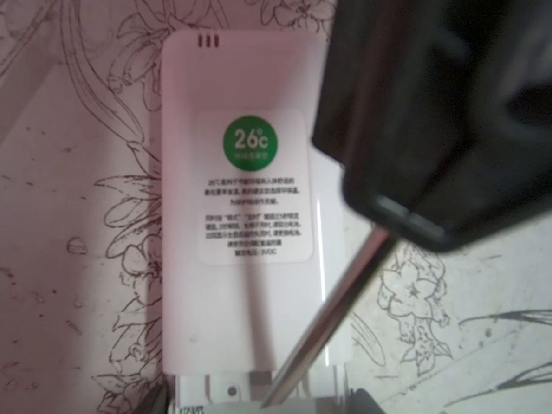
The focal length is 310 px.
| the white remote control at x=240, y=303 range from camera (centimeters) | 8.3 |
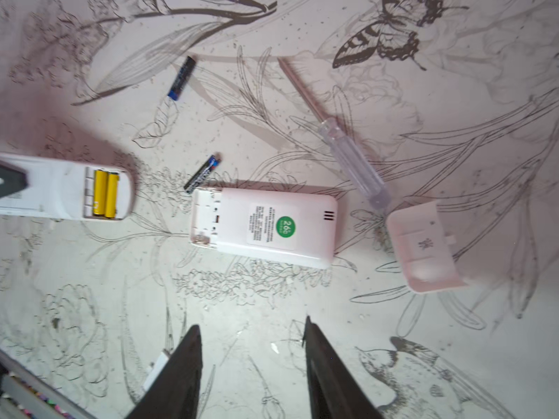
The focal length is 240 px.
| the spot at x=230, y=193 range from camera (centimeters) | 20.0 |
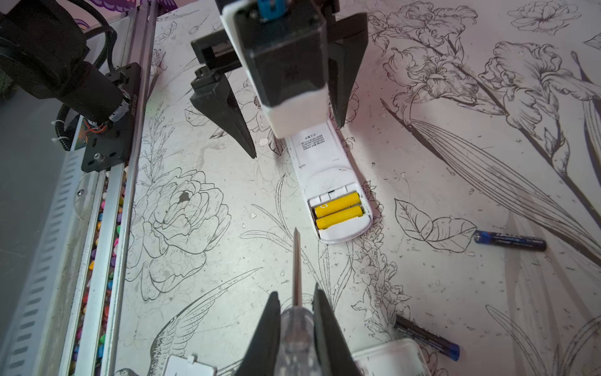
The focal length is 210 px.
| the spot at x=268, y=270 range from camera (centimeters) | 20.3 |
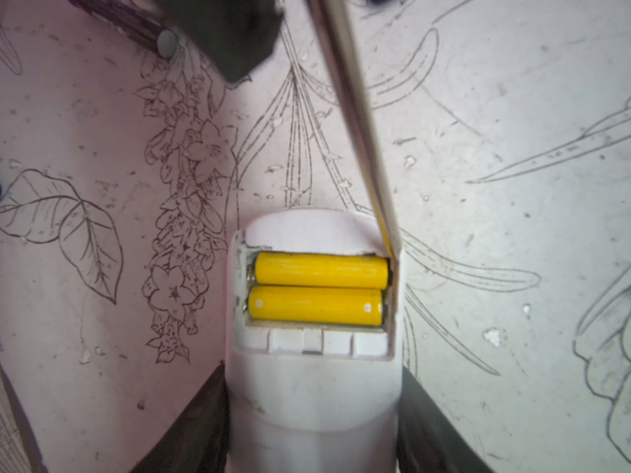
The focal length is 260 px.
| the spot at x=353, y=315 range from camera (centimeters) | 8.1 |
